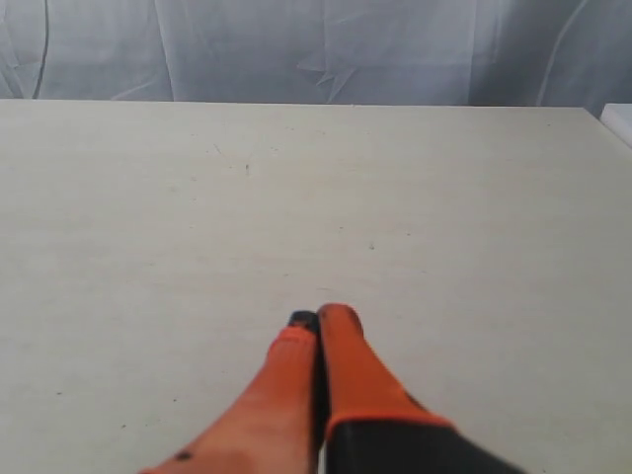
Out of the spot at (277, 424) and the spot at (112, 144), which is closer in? The spot at (277, 424).
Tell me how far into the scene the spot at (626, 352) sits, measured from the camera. 13.1 inches.
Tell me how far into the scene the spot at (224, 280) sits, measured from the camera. 15.2 inches.
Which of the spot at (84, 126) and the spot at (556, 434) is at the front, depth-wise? The spot at (556, 434).
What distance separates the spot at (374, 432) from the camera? 2.7 inches.
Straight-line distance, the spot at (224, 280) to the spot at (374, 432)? 12.9 inches.
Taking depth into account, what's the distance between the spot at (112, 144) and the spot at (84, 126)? 2.5 inches.
